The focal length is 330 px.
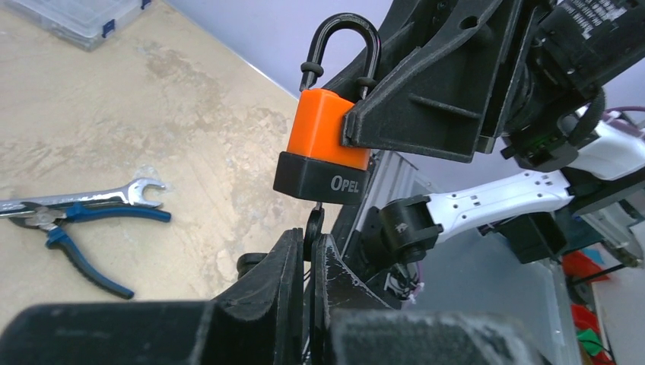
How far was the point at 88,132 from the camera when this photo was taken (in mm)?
441

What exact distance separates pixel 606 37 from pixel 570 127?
0.266 feet

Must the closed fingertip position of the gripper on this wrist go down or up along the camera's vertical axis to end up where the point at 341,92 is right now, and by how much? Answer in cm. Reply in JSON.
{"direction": "up", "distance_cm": 6.4}

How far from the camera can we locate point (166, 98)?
53.6cm

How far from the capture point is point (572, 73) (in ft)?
0.690

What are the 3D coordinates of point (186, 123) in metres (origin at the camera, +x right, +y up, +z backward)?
(-0.230, 0.101, -0.531)

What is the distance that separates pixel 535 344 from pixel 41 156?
90.6 centimetres

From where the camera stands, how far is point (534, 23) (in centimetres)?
16.7

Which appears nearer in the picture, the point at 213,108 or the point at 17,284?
the point at 17,284

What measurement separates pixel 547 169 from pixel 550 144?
0.030 m

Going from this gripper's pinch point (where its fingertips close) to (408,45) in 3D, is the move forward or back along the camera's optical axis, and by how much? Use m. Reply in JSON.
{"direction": "forward", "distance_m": 0.020}

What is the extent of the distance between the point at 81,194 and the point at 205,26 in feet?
1.640

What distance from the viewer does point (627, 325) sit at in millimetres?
2025

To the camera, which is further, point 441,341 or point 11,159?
point 11,159

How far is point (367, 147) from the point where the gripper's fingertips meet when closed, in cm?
5.0

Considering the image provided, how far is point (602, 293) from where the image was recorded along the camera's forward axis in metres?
2.249

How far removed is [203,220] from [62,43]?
1.163ft

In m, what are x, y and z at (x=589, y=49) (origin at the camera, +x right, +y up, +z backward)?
(0.163, 0.084, -0.201)

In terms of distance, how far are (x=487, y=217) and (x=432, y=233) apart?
0.084 meters

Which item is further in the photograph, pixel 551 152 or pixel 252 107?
pixel 252 107

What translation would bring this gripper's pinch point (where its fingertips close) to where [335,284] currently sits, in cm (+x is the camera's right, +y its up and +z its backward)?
(1.0, -0.2, 6.3)

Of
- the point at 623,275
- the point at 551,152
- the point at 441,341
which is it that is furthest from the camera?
the point at 623,275

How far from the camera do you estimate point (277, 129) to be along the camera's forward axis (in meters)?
0.630

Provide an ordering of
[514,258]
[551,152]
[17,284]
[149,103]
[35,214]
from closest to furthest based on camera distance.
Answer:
[551,152]
[17,284]
[35,214]
[149,103]
[514,258]

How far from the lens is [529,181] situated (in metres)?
0.459

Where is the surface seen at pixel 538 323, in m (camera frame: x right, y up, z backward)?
(0.464, -0.304, -0.709)

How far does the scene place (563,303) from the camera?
0.806 metres
